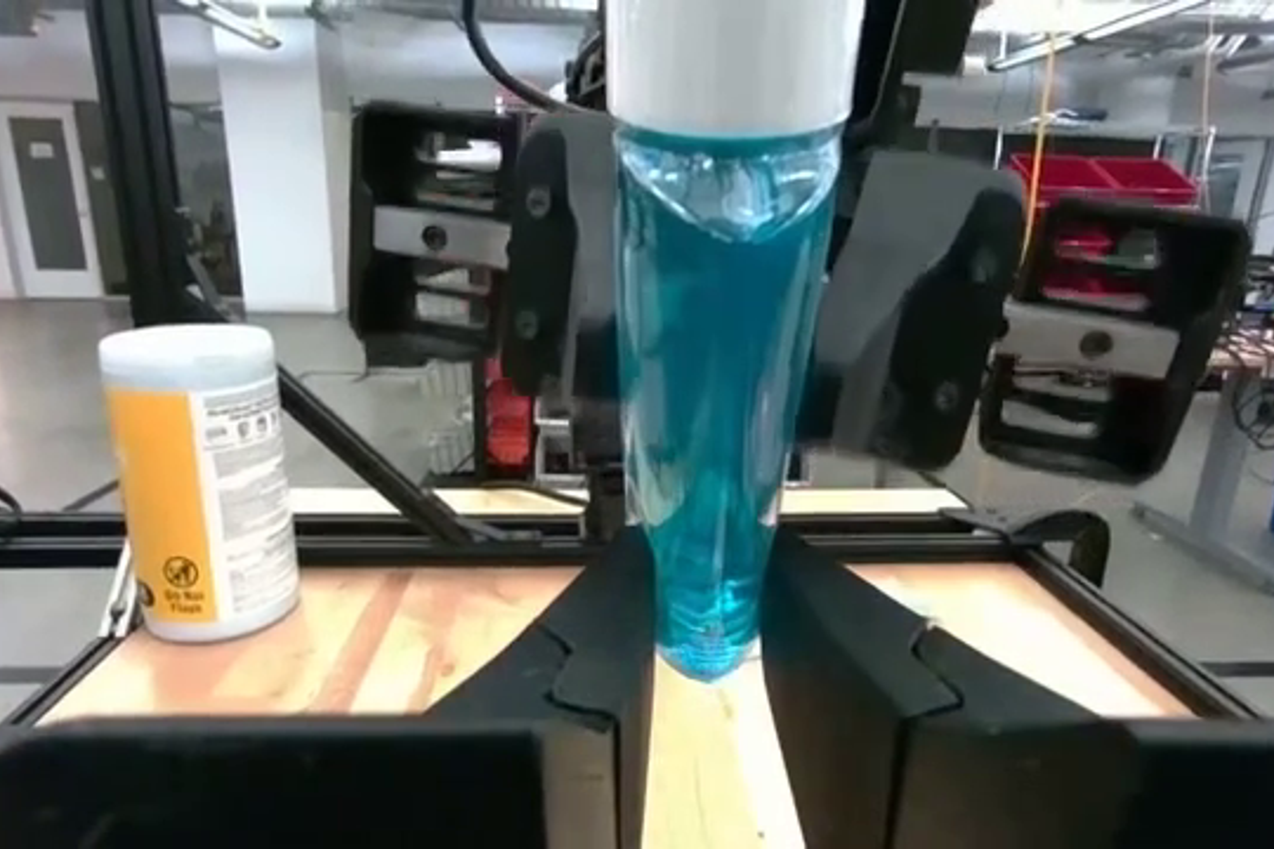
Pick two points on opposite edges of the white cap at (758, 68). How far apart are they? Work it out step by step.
True size ~ 2.3 cm
Edges: (607, 68), (852, 68)
Size in pixels = 852 - 607 = 245 px
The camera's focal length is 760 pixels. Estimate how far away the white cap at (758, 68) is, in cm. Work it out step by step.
Distance from the camera = focal length * true size / size in pixels = 760 * 2.3 / 245 = 7.1 cm
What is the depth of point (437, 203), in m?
0.184
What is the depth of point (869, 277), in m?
0.134
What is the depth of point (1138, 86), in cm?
484.7
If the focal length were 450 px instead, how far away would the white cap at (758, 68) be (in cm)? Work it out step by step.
Distance from the camera = focal length * true size / size in pixels = 450 * 2.3 / 245 = 4.2 cm
